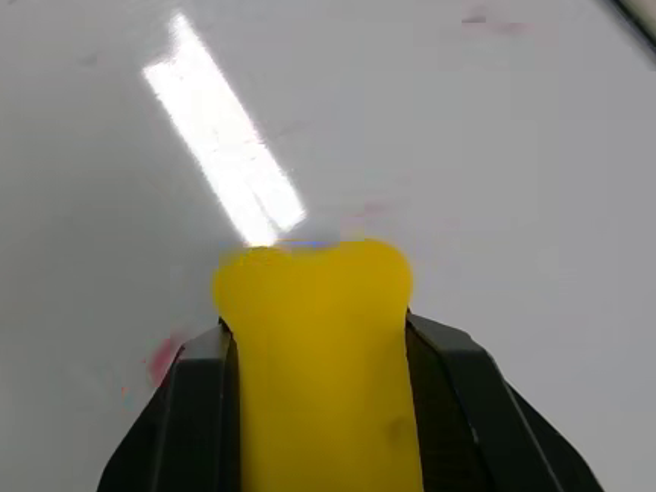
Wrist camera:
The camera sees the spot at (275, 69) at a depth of 13.0 cm.
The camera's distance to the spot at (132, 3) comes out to 12.8 cm.
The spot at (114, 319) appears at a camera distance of 11.1 cm.
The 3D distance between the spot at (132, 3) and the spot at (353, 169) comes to 5.9 cm.
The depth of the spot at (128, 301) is 11.3 cm.
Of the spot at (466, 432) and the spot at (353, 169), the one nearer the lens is the spot at (466, 432).
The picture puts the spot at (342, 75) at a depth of 13.2 cm.
